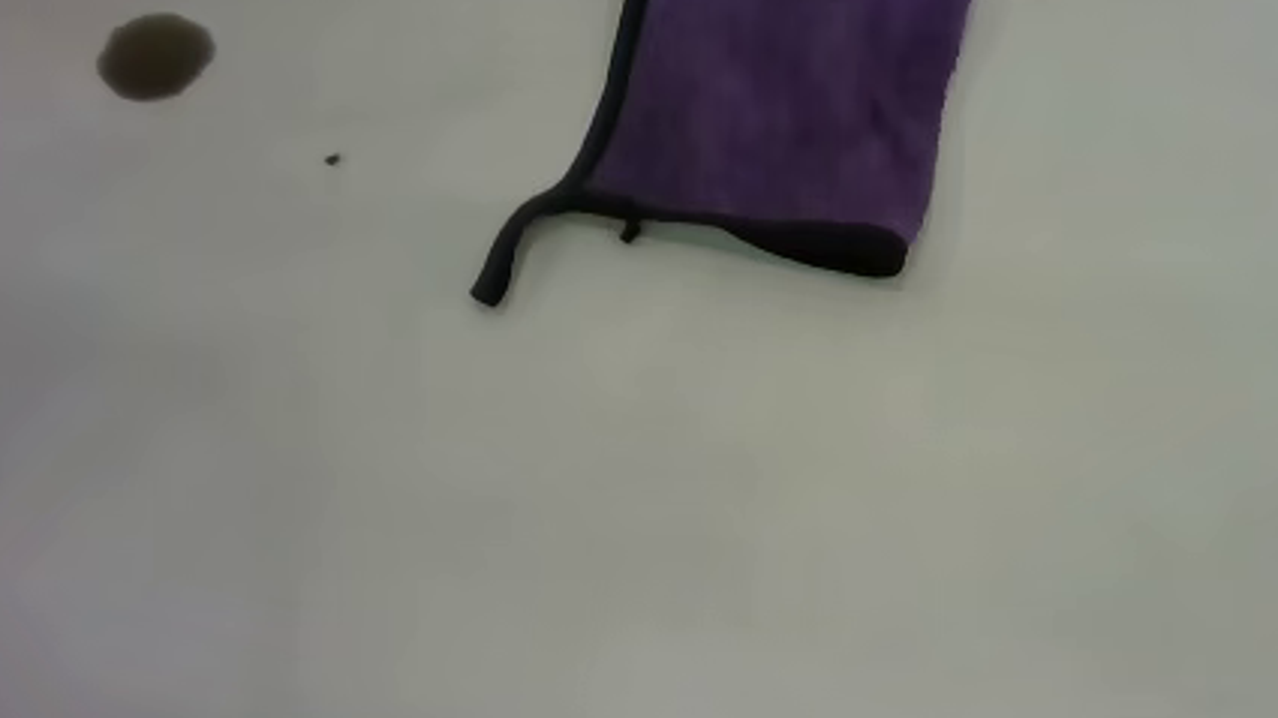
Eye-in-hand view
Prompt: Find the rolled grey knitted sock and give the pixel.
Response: Not visible

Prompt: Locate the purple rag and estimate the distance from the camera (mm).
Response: column 792, row 76, 573 mm

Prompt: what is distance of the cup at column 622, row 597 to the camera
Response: No cup in this image

